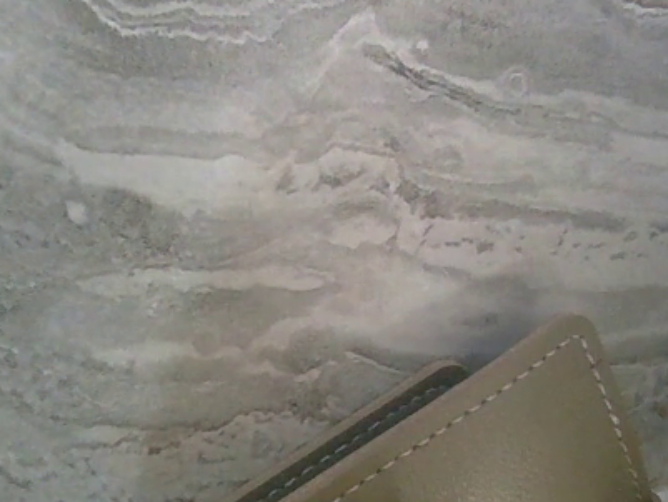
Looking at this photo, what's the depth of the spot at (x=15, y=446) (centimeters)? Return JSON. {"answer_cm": 8.7}
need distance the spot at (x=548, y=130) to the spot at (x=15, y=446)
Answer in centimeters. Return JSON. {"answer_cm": 9.1}
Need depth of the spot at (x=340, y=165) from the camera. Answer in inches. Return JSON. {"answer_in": 3.8}
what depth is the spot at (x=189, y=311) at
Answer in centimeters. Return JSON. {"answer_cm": 9.2}
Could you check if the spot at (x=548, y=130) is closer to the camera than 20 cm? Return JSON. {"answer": true}
